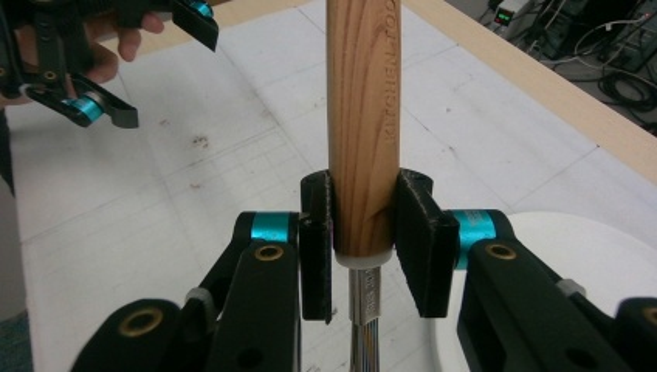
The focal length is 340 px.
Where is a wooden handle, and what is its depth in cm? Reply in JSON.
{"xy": [363, 30], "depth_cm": 8.6}
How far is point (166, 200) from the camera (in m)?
0.304
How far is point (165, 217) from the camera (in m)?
0.294
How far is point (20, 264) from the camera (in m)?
0.290
